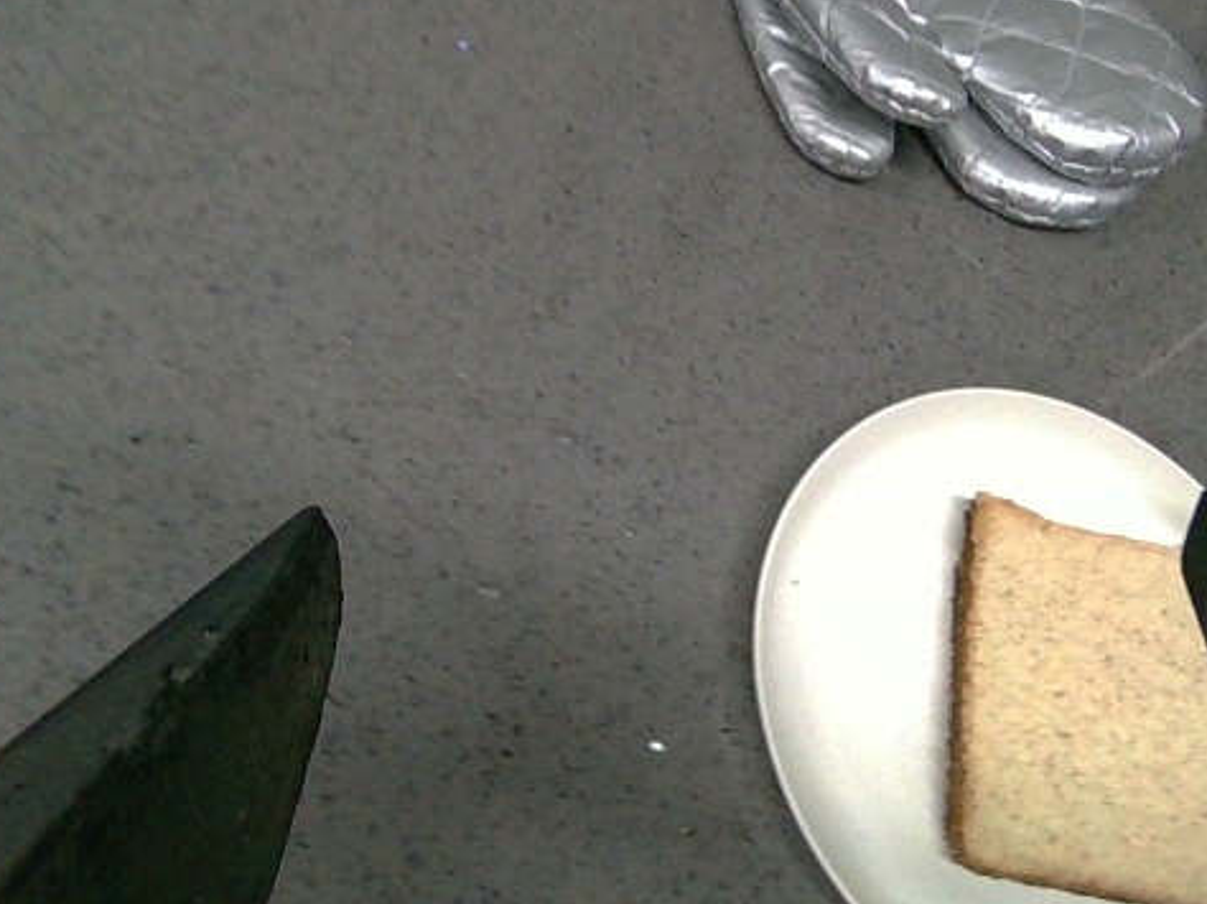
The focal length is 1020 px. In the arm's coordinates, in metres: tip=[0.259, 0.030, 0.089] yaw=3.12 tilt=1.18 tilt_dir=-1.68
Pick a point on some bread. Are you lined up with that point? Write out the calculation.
Bread: pixel (1101, 770)
Where the gripper would land if lowered straight down: (513, 877)
Offset right in the image ≈ 0.160 m
Offset up in the image ≈ 0.030 m
Image right, in the arm's axes = (cos(yaw), sin(yaw)) = (cos(3.12), sin(3.12)) = (-1.000, 0.022)
Image up, in the arm's axes = (-sin(yaw), cos(yaw)) = (-0.022, -1.000)
Move = offset right · image right + offset up · image up = 0.160 · (-1.000, 0.022) + 0.030 · (-0.022, -1.000) = (-0.161, -0.026) m
Target = tip + move = (0.259, 0.030) + (-0.161, -0.026) = (0.098, 0.004) m
Distance to move = √((-0.161)² + (-0.026)²) = 0.163 m
Lined up (within 0.02 m)? 0.163 ≥ 0.02, so no
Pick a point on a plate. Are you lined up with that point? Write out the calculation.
Plate: pixel (851, 617)
Where the gripper would land if lowered straight down: (513, 877)
Offset right in the image ≈ 0.095 m
Offset up in the image ≈ 0.075 m
Image right, in the arm's axes = (cos(yaw), sin(yaw)) = (cos(3.12), sin(3.12)) = (-1.000, 0.022)
Image up, in the arm's axes = (-sin(yaw), cos(yaw)) = (-0.022, -1.000)
Move = offset right · image right + offset up · image up = 0.095 · (-1.000, 0.022) + 0.075 · (-0.022, -1.000) = (-0.097, -0.073) m
Target = tip + move = (0.259, 0.030) + (-0.097, -0.073) = (0.162, -0.043) m
Distance to move = √((-0.097)² + (-0.073)²) = 0.121 m
Lined up (within 0.02 m)? 0.121 ≥ 0.02, so no
